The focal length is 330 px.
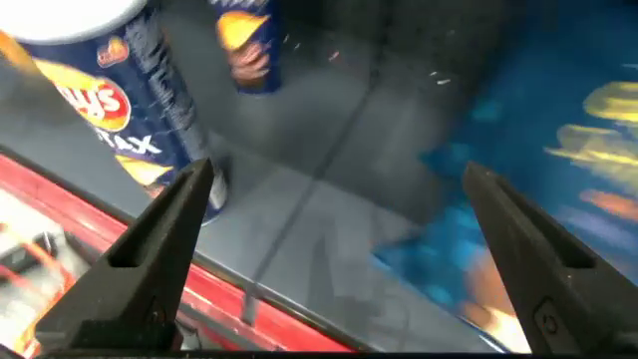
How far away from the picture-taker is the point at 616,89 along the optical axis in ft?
0.51

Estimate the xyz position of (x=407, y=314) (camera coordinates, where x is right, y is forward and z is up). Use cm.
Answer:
(7.0, 25.6, -10.8)

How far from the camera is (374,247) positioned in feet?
0.94

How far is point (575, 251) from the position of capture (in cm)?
7.8

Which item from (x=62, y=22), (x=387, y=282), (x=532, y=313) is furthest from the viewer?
(x=387, y=282)

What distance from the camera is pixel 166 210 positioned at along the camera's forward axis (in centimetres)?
9.1

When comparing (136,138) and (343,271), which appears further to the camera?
(343,271)

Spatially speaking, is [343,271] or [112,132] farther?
[343,271]

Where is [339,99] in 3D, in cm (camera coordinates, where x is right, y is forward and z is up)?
(2.4, 37.9, 8.9)

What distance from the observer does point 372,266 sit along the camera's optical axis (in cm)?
27.6

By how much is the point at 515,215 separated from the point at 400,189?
23.0 centimetres

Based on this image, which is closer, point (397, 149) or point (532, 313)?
point (532, 313)

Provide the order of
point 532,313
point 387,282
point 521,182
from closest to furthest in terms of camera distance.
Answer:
point 532,313 → point 521,182 → point 387,282

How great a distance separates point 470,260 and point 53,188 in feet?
1.22

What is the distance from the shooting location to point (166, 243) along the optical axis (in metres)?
0.08

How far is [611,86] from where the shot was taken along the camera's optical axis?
0.16m

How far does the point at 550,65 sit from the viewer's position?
184mm

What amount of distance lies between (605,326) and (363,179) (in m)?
0.26

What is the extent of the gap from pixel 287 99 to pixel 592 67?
0.906ft

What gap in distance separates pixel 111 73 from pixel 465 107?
318 millimetres

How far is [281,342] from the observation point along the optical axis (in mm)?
258

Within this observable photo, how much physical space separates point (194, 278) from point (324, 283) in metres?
0.11

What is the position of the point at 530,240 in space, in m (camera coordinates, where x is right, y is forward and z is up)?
(0.053, 0.082, -0.016)
